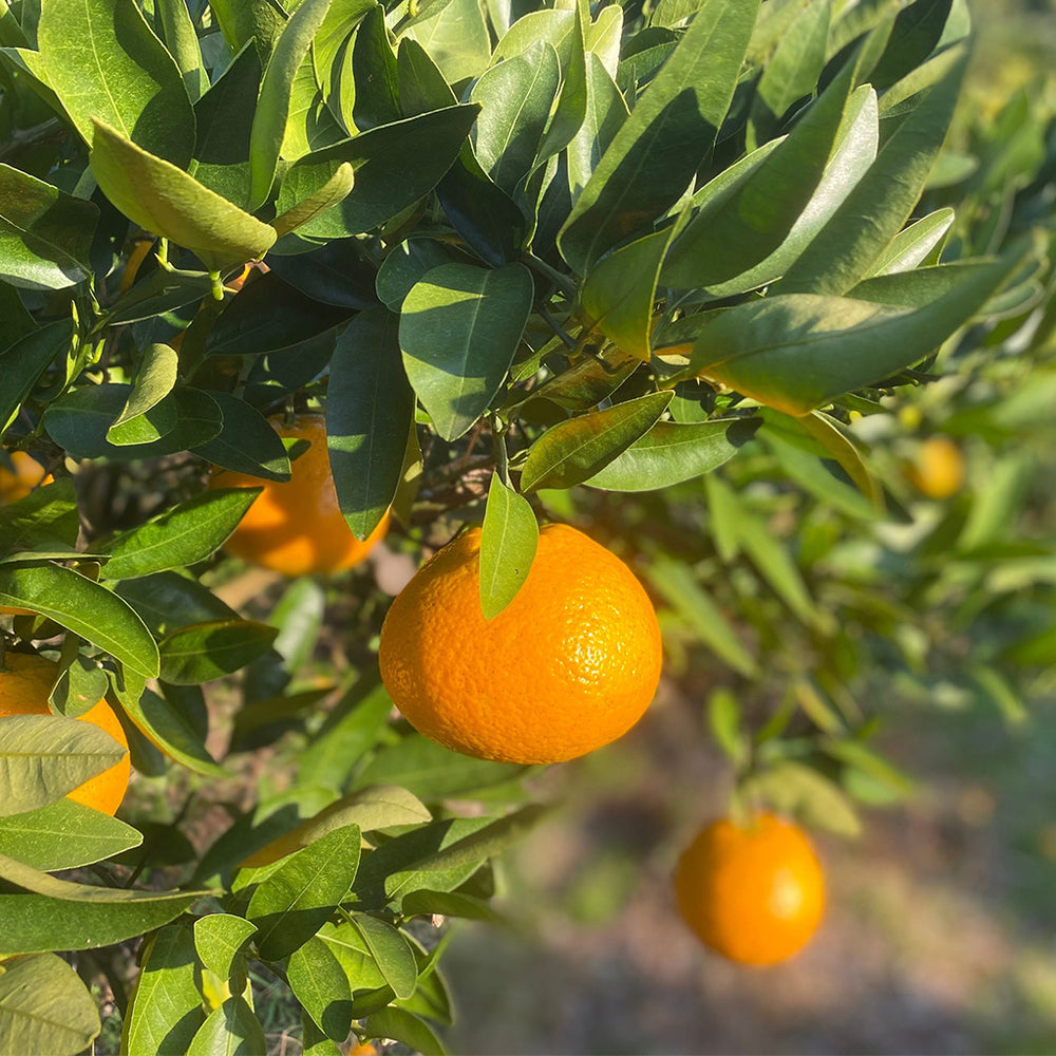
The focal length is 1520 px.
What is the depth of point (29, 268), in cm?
38.3
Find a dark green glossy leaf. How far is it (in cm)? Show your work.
Location: (369, 419)
Edge pixels: (364, 538), (371, 309)
Span in pixels = √((371 - 364)² + (538 - 309)²) = 229 px
True span ≈ 5.9 cm
Depth = focal length × true span / span in pixels = 1520 × 5.9 / 229 = 39.2 cm
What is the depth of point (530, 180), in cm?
39.5
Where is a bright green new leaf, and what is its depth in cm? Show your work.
Location: (175, 203)
Edge pixels: (93, 150), (262, 256)
Span in pixels = √((262 - 93)² + (256 - 150)²) = 199 px
True span ≈ 4.4 cm
Depth = focal length × true span / span in pixels = 1520 × 4.4 / 199 = 33.6 cm
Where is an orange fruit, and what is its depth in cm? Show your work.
Location: (524, 652)
Edge pixels: (380, 662), (659, 643)
Span in pixels = √((659 - 380)² + (662 - 643)²) = 280 px
True span ≈ 7.5 cm
Depth = focal length × true span / span in pixels = 1520 × 7.5 / 280 = 40.7 cm
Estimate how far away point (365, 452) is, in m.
0.394
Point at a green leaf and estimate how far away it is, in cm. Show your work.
Location: (829, 341)
Edge pixels: (693, 366), (1016, 262)
Span in pixels = √((1016 - 693)² + (366 - 262)²) = 339 px
True span ≈ 7.4 cm
Depth = focal length × true span / span in pixels = 1520 × 7.4 / 339 = 33.2 cm
